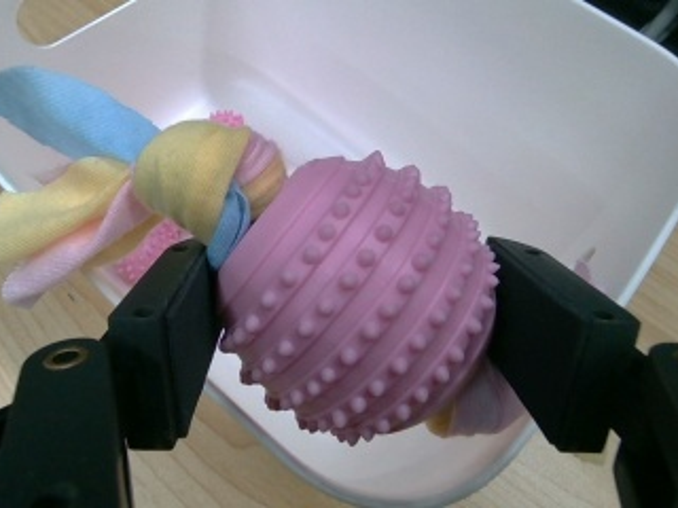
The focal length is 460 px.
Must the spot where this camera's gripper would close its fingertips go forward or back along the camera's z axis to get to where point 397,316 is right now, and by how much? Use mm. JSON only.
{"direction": "back", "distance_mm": 35}

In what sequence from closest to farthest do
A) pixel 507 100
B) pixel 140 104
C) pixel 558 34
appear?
1. pixel 558 34
2. pixel 507 100
3. pixel 140 104

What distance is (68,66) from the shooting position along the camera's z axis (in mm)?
231

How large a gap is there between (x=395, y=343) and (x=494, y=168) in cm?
18.5

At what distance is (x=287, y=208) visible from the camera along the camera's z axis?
0.269 ft

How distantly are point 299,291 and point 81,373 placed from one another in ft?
0.11

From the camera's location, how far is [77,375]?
0.191 ft

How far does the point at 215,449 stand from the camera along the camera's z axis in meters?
0.23

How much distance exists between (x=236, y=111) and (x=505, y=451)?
282mm

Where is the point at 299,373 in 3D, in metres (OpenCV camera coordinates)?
(-0.007, 0.021, 0.082)

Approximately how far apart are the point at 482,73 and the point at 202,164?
0.17 m

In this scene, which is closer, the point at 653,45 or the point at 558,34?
the point at 653,45

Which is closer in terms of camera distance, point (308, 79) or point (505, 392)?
point (505, 392)

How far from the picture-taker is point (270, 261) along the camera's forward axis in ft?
0.26

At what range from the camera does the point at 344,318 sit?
77 mm

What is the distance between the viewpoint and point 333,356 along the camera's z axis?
0.08 metres

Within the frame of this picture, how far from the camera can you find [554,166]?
0.21 metres

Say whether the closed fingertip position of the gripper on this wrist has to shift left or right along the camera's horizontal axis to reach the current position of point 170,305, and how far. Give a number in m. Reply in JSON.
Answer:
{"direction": "left", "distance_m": 0.028}

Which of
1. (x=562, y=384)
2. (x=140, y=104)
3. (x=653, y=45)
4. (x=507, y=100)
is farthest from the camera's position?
(x=140, y=104)

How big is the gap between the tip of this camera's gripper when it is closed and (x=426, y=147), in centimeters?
17.3

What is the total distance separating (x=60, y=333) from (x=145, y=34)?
0.17m

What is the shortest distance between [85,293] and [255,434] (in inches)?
8.45

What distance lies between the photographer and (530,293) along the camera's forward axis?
0.271 feet

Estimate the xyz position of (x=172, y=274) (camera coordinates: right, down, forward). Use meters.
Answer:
(-0.029, 0.004, 0.079)

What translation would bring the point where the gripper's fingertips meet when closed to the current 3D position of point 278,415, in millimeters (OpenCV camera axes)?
(-32, 74, 114)

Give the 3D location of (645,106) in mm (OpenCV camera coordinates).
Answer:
(110, -53, 171)

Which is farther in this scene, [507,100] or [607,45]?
[507,100]
